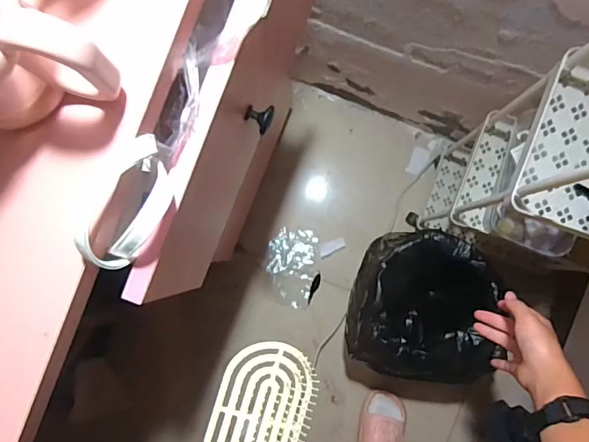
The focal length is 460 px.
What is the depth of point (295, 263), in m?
1.060
